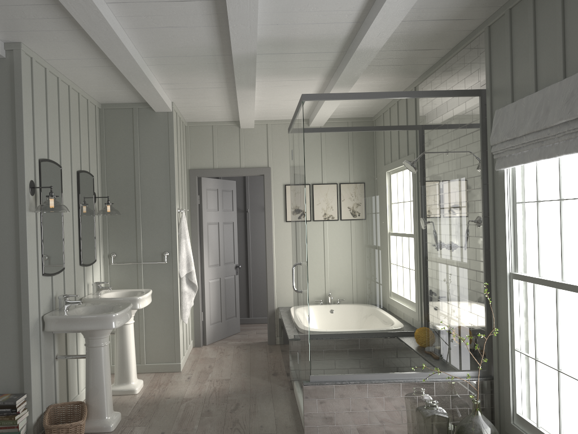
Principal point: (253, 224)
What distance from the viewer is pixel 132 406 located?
4208 mm

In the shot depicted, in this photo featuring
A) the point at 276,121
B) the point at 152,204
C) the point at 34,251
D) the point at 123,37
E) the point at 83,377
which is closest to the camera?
the point at 123,37

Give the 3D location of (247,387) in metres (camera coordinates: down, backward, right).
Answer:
(1.50, -4.60, -0.06)

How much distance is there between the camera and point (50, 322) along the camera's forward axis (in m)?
3.55

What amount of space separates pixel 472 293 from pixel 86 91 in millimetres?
3704

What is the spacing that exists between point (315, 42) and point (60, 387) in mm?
3240

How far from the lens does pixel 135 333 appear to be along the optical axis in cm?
516

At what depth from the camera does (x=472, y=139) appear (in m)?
3.31

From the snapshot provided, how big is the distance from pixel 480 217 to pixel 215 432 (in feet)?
7.86

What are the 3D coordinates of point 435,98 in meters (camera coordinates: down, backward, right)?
(-0.84, -3.31, 1.20)

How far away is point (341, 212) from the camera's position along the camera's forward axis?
3.31 metres

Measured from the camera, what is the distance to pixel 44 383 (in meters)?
3.58

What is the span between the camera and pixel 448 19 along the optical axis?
3191mm

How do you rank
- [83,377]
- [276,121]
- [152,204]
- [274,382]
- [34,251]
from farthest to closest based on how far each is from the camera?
[276,121] > [152,204] > [274,382] > [83,377] > [34,251]

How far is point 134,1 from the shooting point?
9.18 feet

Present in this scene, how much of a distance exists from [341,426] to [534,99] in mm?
2277

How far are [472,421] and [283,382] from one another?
201cm

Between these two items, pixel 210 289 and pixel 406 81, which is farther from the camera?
pixel 210 289

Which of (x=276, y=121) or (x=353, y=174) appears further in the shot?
(x=276, y=121)

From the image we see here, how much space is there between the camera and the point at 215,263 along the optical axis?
644 cm

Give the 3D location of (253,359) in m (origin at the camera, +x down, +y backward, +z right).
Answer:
(1.50, -5.54, -0.01)

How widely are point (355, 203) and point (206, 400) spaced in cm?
221

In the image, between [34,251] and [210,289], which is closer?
[34,251]
